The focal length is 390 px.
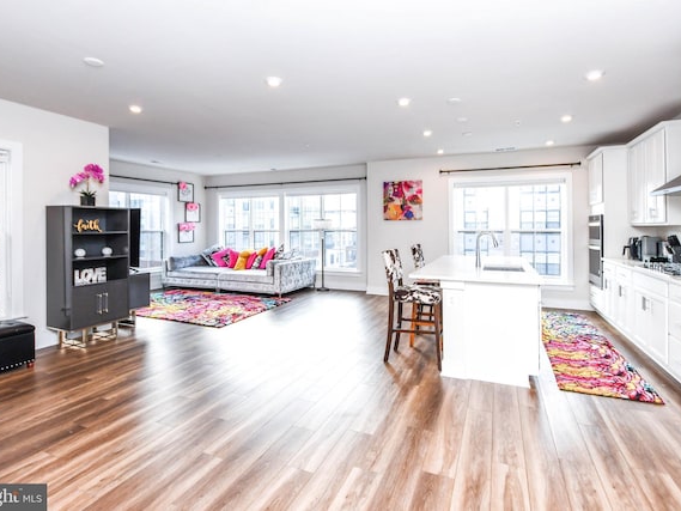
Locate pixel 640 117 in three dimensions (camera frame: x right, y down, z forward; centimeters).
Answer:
(356, -163, 452)

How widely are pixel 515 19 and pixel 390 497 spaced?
2794 mm

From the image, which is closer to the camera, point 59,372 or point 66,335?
point 59,372

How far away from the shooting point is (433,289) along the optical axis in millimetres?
4182

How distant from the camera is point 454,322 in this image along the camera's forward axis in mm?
3325

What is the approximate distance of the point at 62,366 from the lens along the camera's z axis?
367 centimetres

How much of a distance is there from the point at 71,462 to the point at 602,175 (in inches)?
244

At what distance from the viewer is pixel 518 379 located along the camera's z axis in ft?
10.3

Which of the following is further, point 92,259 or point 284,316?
point 284,316

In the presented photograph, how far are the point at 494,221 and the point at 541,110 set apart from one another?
266cm

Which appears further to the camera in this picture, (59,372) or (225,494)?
(59,372)

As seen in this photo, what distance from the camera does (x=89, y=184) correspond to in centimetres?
470

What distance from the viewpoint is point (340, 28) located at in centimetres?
250

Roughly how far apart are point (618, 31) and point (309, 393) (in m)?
3.33

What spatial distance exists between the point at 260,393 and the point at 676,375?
11.0ft

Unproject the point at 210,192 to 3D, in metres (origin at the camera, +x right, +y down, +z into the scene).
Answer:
(-3.10, -1.51, 9.27)

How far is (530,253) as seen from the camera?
21.2 ft

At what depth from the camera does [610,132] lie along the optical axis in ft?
16.9

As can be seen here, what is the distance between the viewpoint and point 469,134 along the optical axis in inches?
207

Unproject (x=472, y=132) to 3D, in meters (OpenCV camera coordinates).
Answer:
(1.76, -1.65, 5.14)

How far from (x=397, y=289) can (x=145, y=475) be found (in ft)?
8.62

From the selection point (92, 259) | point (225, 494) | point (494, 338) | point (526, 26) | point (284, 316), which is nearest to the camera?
point (225, 494)

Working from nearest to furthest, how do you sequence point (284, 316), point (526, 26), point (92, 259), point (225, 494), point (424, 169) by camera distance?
point (225, 494) < point (526, 26) < point (92, 259) < point (284, 316) < point (424, 169)
